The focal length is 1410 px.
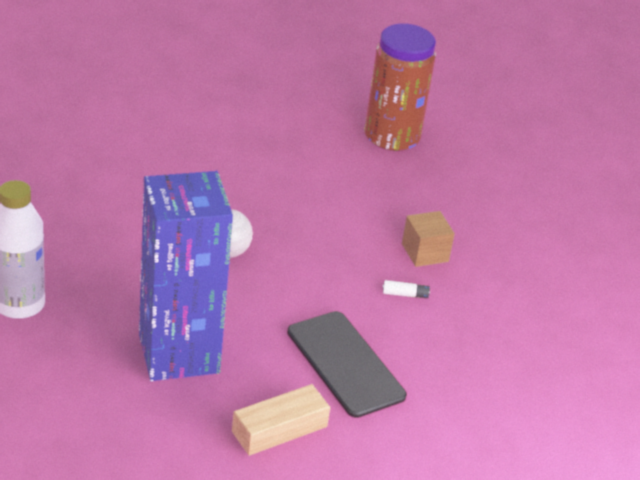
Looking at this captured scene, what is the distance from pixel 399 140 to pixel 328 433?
48.7 centimetres

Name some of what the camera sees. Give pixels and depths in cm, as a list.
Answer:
- jar (400, 86): 169.1 cm
- cube (427, 238): 156.5 cm

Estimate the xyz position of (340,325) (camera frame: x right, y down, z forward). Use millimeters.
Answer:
(22, 90, 1488)

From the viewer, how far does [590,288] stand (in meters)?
1.591

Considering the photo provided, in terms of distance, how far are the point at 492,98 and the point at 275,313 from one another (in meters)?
0.533

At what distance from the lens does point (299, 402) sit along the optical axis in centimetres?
136.5

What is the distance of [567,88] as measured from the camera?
6.277 feet

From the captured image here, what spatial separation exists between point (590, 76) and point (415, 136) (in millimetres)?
334

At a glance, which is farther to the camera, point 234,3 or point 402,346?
point 234,3

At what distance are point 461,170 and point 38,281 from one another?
56.5cm

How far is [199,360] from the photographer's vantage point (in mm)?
1405

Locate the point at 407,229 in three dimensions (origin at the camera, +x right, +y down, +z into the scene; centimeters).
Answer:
(9.9, -1.2, 159.4)

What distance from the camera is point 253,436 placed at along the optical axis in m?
1.329

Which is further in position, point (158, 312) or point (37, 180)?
point (37, 180)

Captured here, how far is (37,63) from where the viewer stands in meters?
1.826

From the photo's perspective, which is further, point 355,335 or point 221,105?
point 221,105

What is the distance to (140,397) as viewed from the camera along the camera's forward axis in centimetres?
138.9

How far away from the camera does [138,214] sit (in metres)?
1.609
